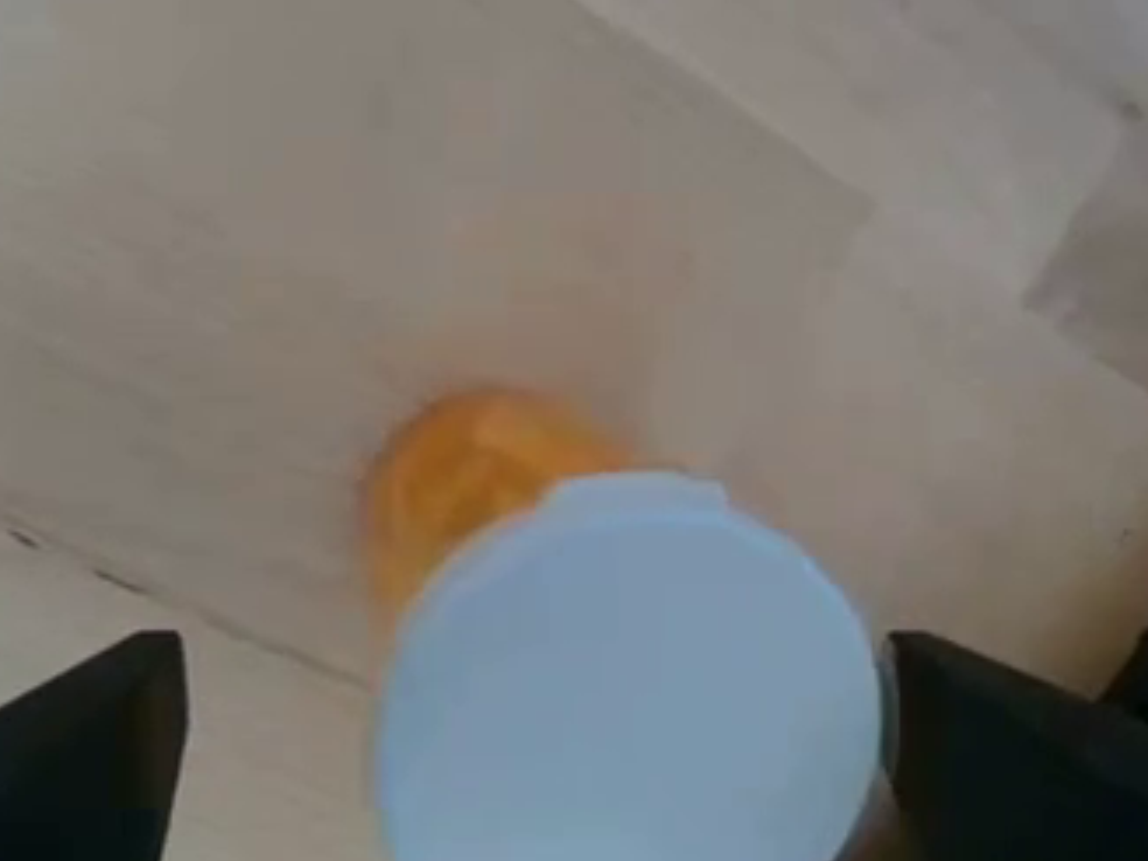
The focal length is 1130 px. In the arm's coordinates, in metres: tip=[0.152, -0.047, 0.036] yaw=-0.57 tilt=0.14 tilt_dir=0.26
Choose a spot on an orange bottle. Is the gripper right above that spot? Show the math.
Orange bottle: at (610, 698)
Going straight down, the gripper lands at: (557, 668)
Gap right in the picture ~ 0.003 m
Gap up in the picture ~ 0.003 m
Picture right, in the arm's axes = (cos(yaw), sin(yaw)) = (cos(-0.57), sin(-0.57)) = (0.842, -0.540)
Picture up, in the arm's axes = (-sin(yaw), cos(yaw)) = (0.540, 0.842)
Move = gap right * picture right + gap up * picture up = 0.003 * (0.842, -0.540) + 0.003 * (0.540, 0.842) = (0.004, 0.001) m
New position = tip + move = (0.152, -0.047) + (0.004, 0.001) = (0.156, -0.046) m
Distance to move = sqrt(0.004**2 + 0.001**2) = 0.004 m
Lined up (within 0.02 m)? 0.004 < 0.02, so yes
